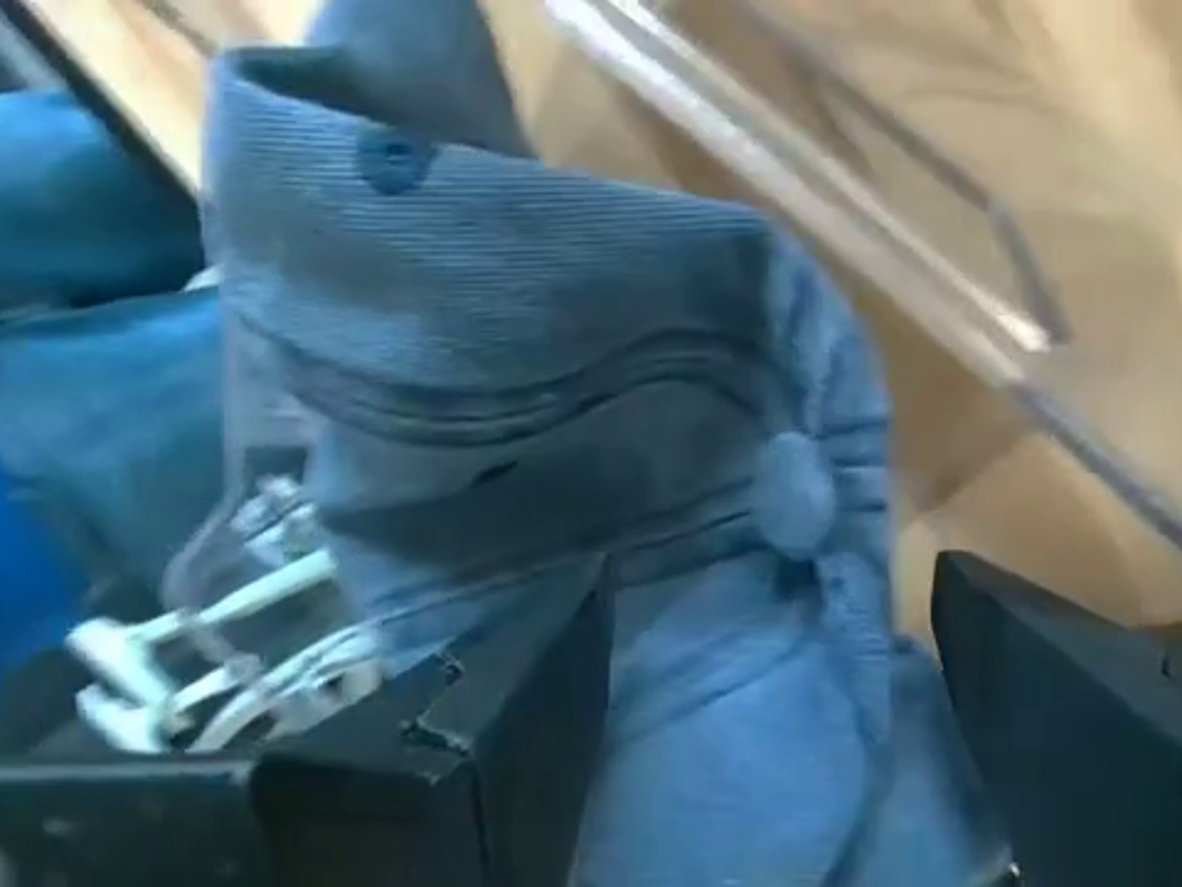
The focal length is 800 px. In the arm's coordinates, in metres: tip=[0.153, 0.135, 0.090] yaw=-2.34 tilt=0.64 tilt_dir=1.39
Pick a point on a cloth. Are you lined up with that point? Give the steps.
Cloth: pixel (567, 348)
Going straight down, the gripper lands at: (998, 276)
Gap right in the image ≈ -0.048 m
Gap up in the image ≈ 0.012 m, after correcting for the viewing angle (in raw pixels, the point is below the landing spot)
Image right, in the arm's axes = (cos(yaw), sin(yaw)) = (cos(-2.34), sin(-2.34)) = (-0.696, -0.718)
Image up, in the arm's axes = (-sin(yaw), cos(yaw)) = (0.718, -0.696)
Move = gap right * image right + gap up * image up = -0.048 * (-0.696, -0.718) + 0.012 * (0.718, -0.696) = (0.042, 0.026) m
Goal = tip + move = (0.153, 0.135) + (0.042, 0.026) = (0.195, 0.161) m
Length of the move = sqrt(0.042^2 + 0.026^2) = 0.049 m
Lined up (within 0.02 m)? 0.049 >= 0.02, so no
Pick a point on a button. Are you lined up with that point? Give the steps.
Button: pixel (392, 156)
Going straight down, the gripper lands at: (998, 276)
Gap right in the image ≈ -0.072 m
Gap up in the image ≈ 0.041 m
Image right, in the arm's axes = (cos(yaw), sin(yaw)) = (cos(-2.34), sin(-2.34)) = (-0.696, -0.718)
Image up, in the arm's axes = (-sin(yaw), cos(yaw)) = (0.718, -0.696)
Move = gap right * image right + gap up * image up = -0.072 * (-0.696, -0.718) + 0.041 * (0.718, -0.696) = (0.080, 0.023) m
Goal = tip + move = (0.153, 0.135) + (0.080, 0.023) = (0.233, 0.158) m
Length of the move = sqrt(0.080^2 + 0.023^2) = 0.083 m
Lined up (within 0.02 m)? 0.083 >= 0.02, so no
